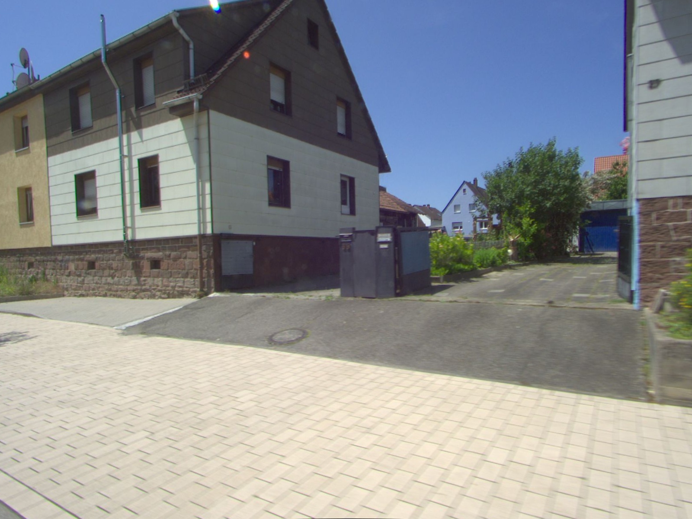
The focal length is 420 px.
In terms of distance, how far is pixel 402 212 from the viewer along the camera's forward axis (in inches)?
1193

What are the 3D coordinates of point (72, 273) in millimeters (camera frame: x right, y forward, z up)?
(-10043, 15600, -491)

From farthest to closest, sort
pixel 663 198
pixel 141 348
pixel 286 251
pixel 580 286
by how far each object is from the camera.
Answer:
pixel 286 251 > pixel 580 286 > pixel 141 348 > pixel 663 198

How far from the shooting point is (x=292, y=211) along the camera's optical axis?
13.8 meters

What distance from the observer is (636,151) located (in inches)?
285

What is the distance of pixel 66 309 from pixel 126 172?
431 cm

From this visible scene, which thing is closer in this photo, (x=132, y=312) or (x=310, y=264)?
(x=132, y=312)

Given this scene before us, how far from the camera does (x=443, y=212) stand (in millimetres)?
68197

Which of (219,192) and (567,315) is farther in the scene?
(219,192)

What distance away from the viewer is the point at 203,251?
1138 cm

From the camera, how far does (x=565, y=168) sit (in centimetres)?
1527

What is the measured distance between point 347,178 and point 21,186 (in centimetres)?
1340

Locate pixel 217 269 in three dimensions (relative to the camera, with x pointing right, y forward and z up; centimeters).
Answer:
(-342, 1133, -25)

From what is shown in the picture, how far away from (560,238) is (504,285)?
36.8ft

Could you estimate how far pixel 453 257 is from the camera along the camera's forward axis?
1037 centimetres

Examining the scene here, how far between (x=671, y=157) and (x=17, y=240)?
72.1 feet

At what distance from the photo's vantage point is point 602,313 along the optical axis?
6.33 metres

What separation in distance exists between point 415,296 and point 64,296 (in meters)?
13.7

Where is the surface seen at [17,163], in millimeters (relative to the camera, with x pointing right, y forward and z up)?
(-13594, 17707, 3805)

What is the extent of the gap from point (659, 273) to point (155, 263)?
12380 mm

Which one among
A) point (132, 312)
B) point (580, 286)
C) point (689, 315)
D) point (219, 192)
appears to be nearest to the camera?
point (689, 315)

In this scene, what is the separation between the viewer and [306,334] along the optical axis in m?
7.07

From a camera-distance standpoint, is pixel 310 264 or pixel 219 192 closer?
pixel 219 192
